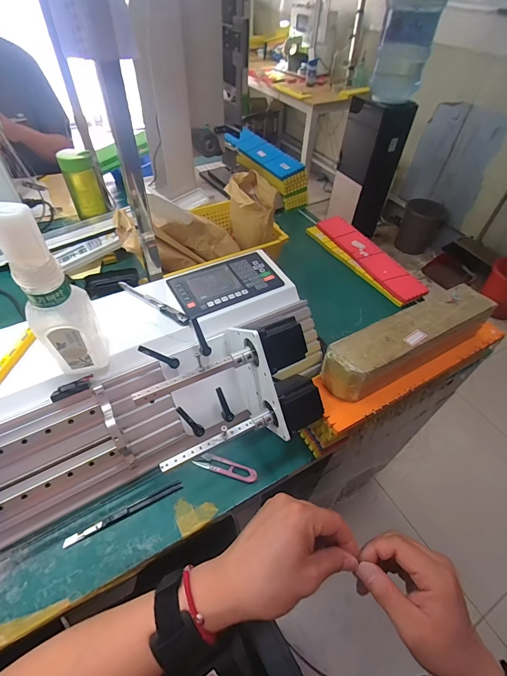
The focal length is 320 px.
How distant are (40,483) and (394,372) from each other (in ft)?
1.488

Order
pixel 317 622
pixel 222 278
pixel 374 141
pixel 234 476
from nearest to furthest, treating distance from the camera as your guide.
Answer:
pixel 234 476 → pixel 222 278 → pixel 317 622 → pixel 374 141

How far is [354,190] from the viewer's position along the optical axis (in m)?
1.820

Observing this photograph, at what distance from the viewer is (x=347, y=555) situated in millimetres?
323

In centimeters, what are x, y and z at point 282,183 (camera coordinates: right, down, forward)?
(8.0, -41.9, 87.6)

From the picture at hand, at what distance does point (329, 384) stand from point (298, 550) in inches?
7.87

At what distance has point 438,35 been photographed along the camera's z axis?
5.282 feet

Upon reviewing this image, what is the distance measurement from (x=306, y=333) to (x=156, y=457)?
298 millimetres

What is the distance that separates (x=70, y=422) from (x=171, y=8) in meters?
0.714

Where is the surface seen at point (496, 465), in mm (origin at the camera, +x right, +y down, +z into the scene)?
(979, 511, 1300)

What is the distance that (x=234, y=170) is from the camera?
896 mm

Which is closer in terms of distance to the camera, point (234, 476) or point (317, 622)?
point (234, 476)

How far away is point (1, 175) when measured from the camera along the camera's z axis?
29.78 inches

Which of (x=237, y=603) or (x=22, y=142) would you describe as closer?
(x=237, y=603)

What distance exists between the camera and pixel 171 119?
0.682 m

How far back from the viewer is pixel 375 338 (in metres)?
0.418

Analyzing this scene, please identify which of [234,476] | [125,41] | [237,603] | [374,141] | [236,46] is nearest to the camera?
[237,603]

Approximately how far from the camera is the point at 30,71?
3.371ft

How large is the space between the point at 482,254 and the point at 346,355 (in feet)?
5.581

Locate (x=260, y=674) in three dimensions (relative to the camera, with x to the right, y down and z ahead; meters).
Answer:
(0.008, 0.421, 0.405)

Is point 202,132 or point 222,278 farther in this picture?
point 202,132

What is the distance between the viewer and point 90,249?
2.393ft

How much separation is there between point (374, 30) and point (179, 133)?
72.09 inches
